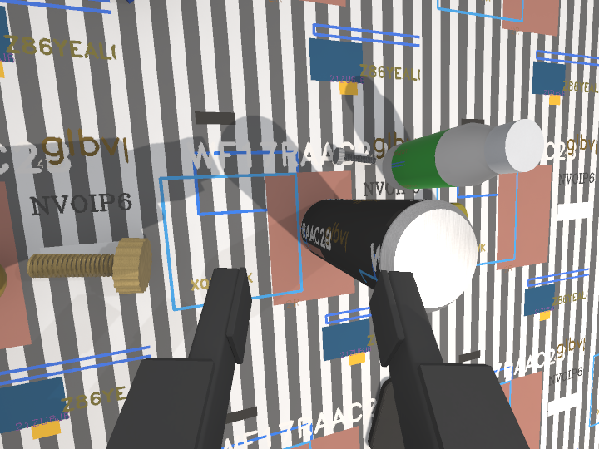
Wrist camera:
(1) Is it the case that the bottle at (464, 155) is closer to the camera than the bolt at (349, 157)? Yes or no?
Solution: yes
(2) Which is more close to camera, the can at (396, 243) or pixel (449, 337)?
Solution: the can at (396, 243)
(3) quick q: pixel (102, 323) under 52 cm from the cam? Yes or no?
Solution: yes
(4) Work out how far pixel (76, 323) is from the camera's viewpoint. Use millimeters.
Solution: about 206 mm
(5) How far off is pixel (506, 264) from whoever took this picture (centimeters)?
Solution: about 31.7 cm
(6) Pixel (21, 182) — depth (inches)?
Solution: about 7.4 in
